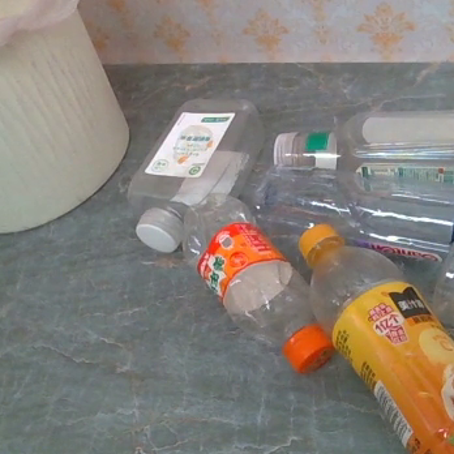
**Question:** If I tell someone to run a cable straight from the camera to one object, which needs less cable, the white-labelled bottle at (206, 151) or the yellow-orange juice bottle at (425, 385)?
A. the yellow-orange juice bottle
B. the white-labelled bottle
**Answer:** A. the yellow-orange juice bottle

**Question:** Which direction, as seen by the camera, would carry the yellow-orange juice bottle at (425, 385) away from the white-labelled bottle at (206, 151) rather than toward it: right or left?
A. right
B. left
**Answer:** A. right

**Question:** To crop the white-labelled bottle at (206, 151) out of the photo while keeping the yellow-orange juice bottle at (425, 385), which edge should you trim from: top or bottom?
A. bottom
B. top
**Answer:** B. top

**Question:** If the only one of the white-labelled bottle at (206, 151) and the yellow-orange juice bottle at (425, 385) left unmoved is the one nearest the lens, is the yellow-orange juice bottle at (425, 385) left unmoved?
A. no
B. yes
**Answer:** B. yes

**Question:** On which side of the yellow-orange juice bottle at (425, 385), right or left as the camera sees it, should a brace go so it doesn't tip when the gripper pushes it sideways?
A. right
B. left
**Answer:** A. right

